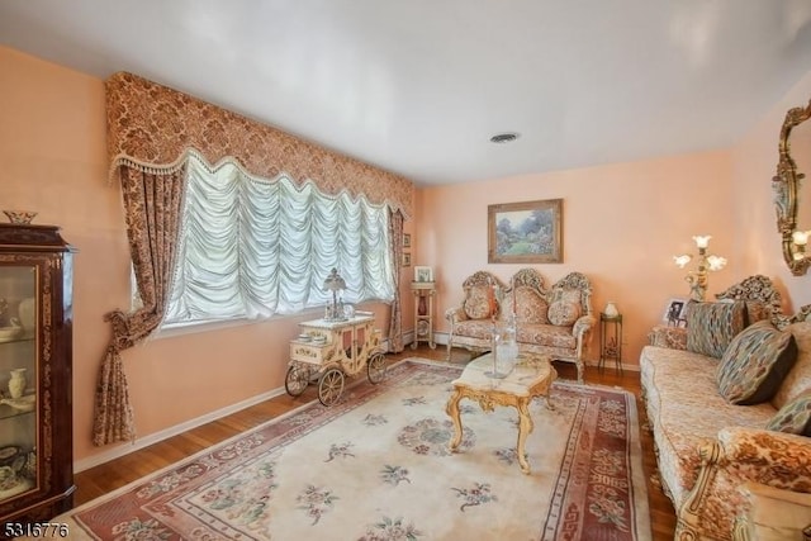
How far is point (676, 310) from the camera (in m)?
3.938
